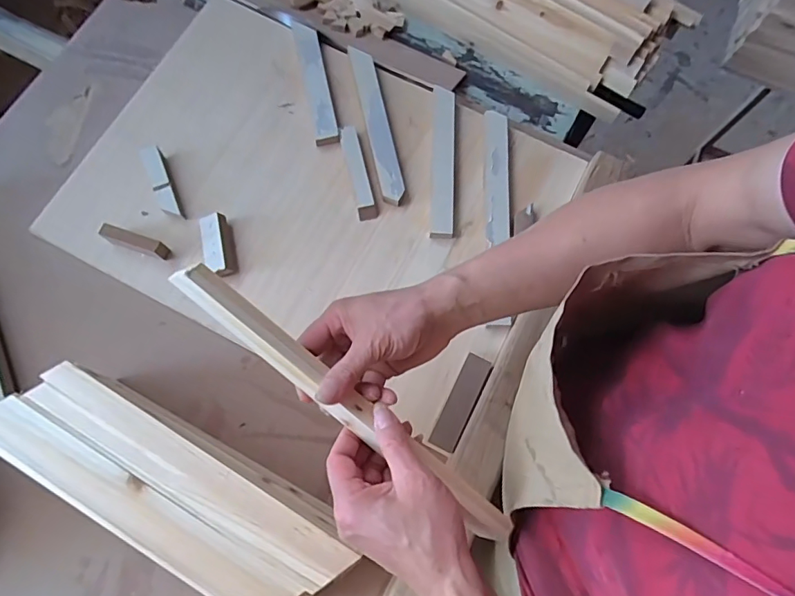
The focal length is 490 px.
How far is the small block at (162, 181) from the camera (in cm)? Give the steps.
Endpoints: (148, 146), (174, 215)
True size ≈ 9.3 cm
Apparent size = √((174 − 148)² + (215 − 146)²) = 74 px
Distance = focal length × true size ÷ apparent size = 490 × 9.3 ÷ 74 = 61.6 cm
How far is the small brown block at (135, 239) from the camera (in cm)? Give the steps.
Endpoints: (98, 229), (171, 254)
True size ≈ 9.3 cm
Apparent size = √((171 − 98)² + (254 − 229)²) = 77 px
Distance = focal length × true size ÷ apparent size = 490 × 9.3 ÷ 77 = 59.2 cm
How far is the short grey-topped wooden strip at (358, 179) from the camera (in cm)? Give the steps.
Endpoints: (346, 126), (370, 220)
True size ≈ 12.5 cm
Apparent size = √((370 − 346)² + (220 − 126)²) = 97 px
Distance = focal length × true size ÷ apparent size = 490 × 12.5 ÷ 97 = 63.1 cm
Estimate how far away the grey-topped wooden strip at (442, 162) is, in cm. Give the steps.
Endpoints: (444, 88), (441, 238)
True size ≈ 19.5 cm
Apparent size = √((444 − 441)² + (238 − 88)²) = 150 px
Distance = focal length × true size ÷ apparent size = 490 × 19.5 ÷ 150 = 63.7 cm
